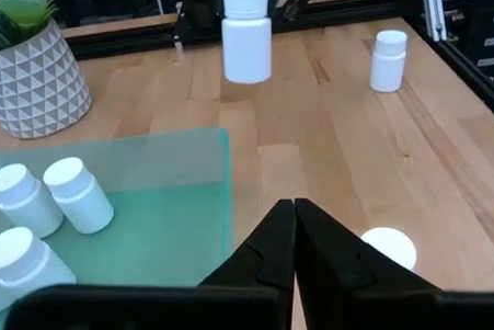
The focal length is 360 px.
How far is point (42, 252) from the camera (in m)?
0.270
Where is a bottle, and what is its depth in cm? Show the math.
Pixel: (244, 23)
Edges: (222, 36), (271, 36)
Apparent size = 271 - 222 = 49 px
True size: about 3.9 cm
Distance from the camera = focal length * true size / apparent size = 360 * 3.9 / 49 = 28.7 cm
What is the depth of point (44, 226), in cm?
34.3
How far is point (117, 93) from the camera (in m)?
0.550
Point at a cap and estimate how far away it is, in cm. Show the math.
Pixel: (244, 0)
Edges: (225, 3), (267, 3)
Apparent size = 267 - 225 = 42 px
True size: about 3.3 cm
Distance from the camera = focal length * true size / apparent size = 360 * 3.3 / 42 = 28.3 cm
